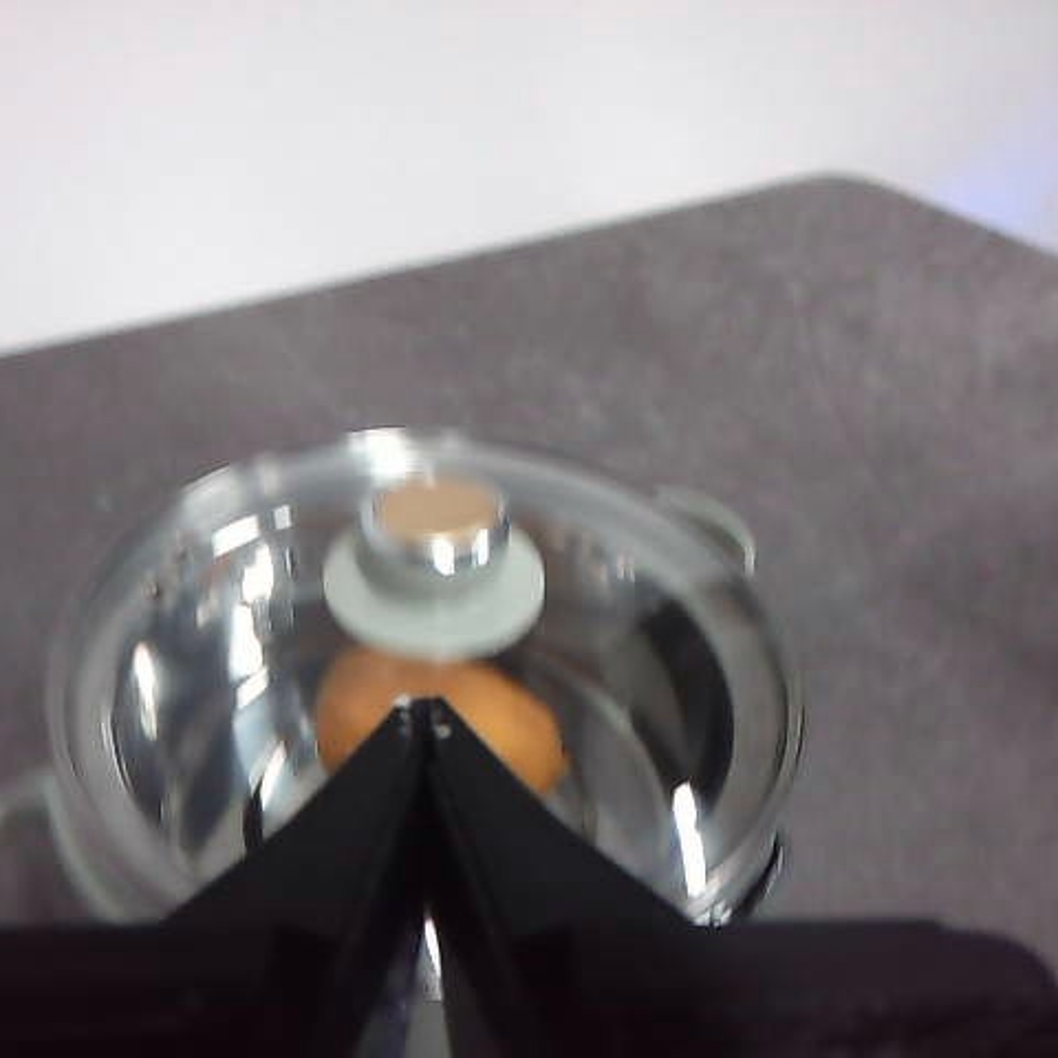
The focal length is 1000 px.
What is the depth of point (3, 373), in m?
0.73
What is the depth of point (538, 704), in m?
0.39
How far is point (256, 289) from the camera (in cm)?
81.6
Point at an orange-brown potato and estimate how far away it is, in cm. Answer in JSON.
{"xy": [364, 682], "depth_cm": 36.9}
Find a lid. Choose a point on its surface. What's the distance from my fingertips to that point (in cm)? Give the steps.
Where the fingertips would meet: pixel (422, 732), depth ≈ 13.3 cm
Lid: pixel (358, 574), depth ≈ 31.5 cm
Ahead = object depth − fingertip depth = 31.5 − 13.3 = 18.2 cm
Right of the fingertips ≈ -2.0 cm
Down from the fingertips ≈ -1.3 cm
Total distance = √(ahead² + right² + down²) = √(18.2² + (-2.0)² + (-1.3)²) = 18.4 cm
